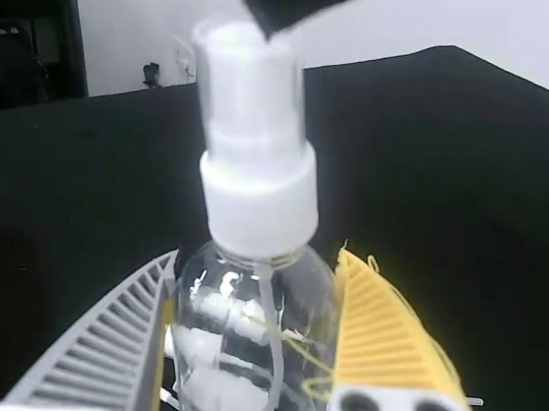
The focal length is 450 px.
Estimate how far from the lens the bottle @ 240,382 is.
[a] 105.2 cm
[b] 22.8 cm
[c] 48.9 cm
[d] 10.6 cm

d

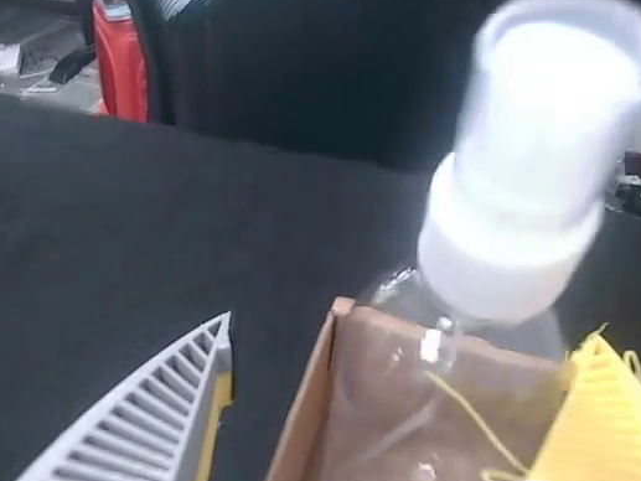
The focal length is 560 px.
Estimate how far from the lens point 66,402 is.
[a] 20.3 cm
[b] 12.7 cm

a

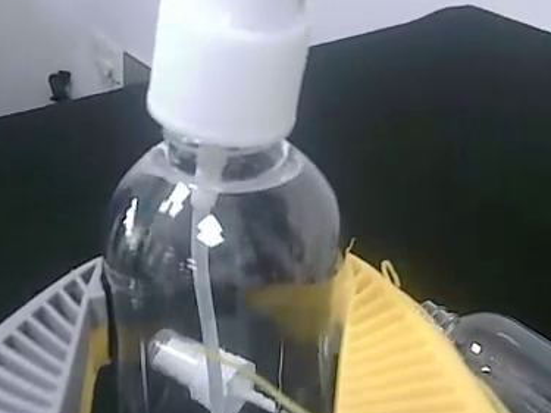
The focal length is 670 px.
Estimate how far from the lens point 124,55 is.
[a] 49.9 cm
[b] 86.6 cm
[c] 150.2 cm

c

